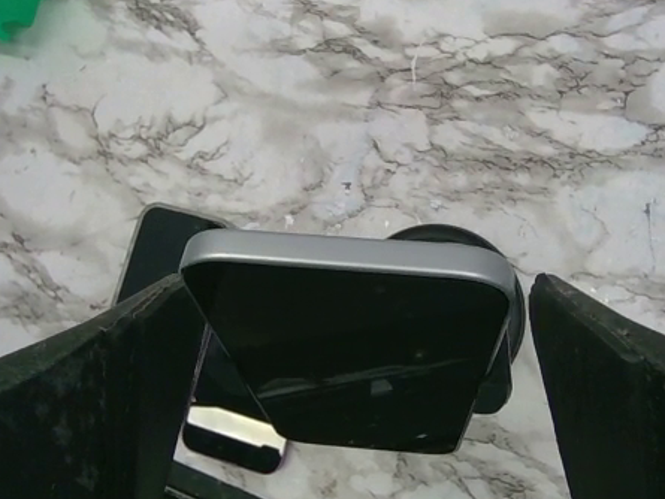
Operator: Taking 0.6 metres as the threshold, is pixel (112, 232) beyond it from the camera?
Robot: no
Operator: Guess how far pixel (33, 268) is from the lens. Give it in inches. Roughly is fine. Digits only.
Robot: 18
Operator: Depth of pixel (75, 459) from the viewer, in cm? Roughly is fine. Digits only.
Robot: 10
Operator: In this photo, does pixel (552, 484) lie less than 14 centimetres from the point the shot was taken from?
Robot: no
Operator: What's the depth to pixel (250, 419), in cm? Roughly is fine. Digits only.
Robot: 39
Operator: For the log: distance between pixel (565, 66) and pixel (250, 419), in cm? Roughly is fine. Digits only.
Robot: 31
